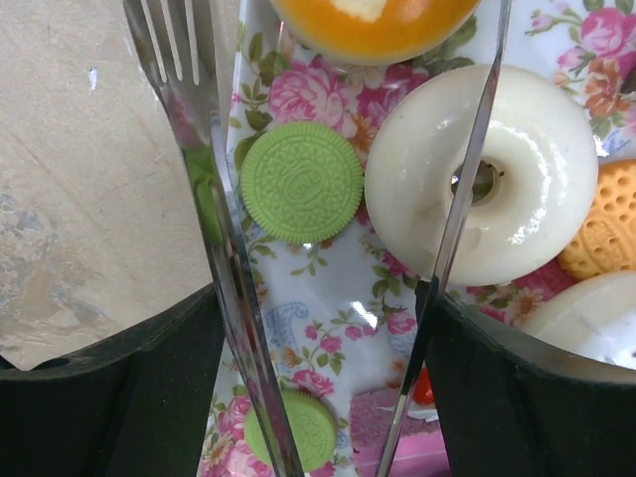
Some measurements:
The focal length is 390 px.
Would you say the surface at (441, 343) sits under 5 cm away from the camera?

no

From this vantage point, how far off is the surface at (563, 170)? Tell me briefly.

11.1 cm from the camera.

farther from camera: the surface at (539, 458) or the surface at (610, 281)? Tell me briefly.

The surface at (610, 281), by depth.

How far apart, point to point, are the surface at (484, 346) and the surface at (563, 170)? Tell me briefly.

Looks like 6.0 cm.

For this image, determine the depth of the surface at (484, 346). Answer in a sentence.

Its depth is about 8.7 cm.

